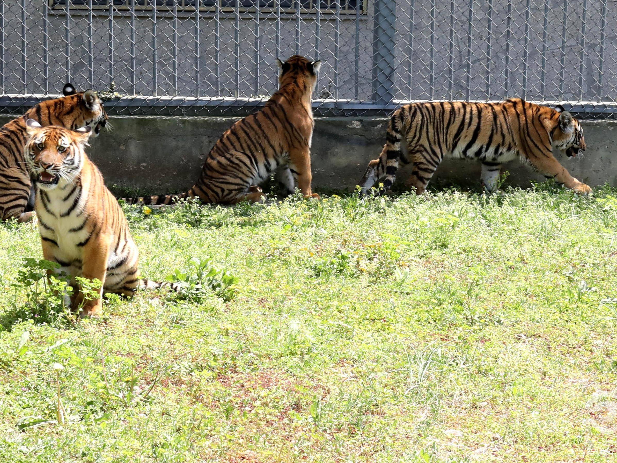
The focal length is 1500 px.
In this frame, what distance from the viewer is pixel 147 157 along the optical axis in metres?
16.5

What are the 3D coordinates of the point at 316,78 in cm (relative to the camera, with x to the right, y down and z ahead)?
(10, -173, 1704)

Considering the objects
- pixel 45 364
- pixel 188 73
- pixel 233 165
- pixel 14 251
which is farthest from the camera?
pixel 188 73

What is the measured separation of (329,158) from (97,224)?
902 centimetres

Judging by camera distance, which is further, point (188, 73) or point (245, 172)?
point (188, 73)

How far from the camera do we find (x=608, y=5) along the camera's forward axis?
22.3m

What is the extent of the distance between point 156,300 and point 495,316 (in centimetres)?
201

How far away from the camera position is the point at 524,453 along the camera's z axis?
6011 millimetres

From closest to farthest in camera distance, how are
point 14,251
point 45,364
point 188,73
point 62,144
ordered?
point 45,364, point 62,144, point 14,251, point 188,73

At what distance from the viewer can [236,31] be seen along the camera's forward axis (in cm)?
1656

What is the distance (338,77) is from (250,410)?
44.0 feet

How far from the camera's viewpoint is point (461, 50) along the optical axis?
71.6ft

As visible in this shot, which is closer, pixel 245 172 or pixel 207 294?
pixel 207 294

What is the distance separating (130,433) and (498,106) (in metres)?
12.0

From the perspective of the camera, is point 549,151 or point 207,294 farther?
point 549,151

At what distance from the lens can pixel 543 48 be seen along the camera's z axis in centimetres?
1776

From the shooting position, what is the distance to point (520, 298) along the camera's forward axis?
9.46 meters

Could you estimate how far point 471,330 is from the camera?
28.0 ft

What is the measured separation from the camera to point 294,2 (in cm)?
2136

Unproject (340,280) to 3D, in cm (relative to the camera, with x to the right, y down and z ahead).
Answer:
(21, 33, 1013)

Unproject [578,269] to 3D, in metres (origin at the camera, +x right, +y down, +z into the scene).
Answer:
(1.93, 0.27, 10.81)

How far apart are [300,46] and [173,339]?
1151cm

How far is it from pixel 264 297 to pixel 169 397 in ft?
9.52
